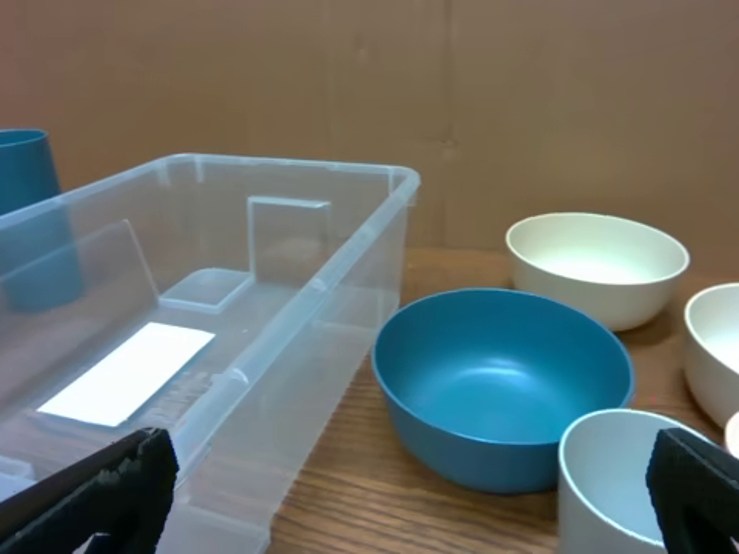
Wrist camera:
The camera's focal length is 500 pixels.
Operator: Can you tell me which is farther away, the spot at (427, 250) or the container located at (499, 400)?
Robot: spot at (427, 250)
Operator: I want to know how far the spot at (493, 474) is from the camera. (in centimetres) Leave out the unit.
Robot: 27.4
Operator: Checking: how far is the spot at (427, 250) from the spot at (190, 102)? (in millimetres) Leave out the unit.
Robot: 360
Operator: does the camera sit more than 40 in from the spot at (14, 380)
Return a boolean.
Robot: False
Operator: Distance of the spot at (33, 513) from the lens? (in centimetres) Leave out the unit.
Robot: 6.6
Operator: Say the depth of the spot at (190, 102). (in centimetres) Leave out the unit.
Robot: 65.7
